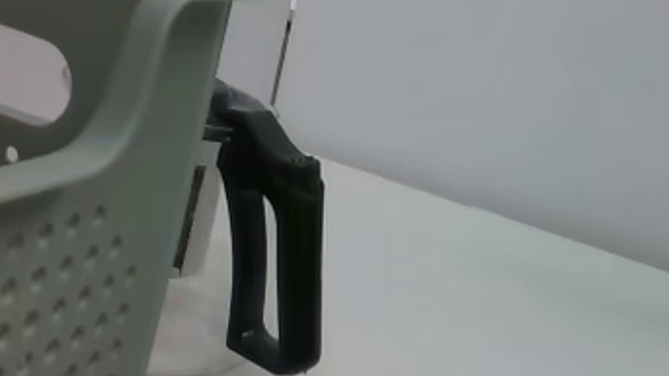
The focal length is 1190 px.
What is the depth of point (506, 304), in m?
0.692
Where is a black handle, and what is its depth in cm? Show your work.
Pixel: (262, 166)
Edge pixels: (261, 104), (284, 374)
Apparent size = √((284 - 261)² + (374 - 104)²) = 271 px
Actual size ≈ 11.1 cm
Depth = focal length × actual size / apparent size = 1190 × 11.1 / 271 = 48.7 cm
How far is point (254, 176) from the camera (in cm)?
47.5
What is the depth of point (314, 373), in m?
0.539
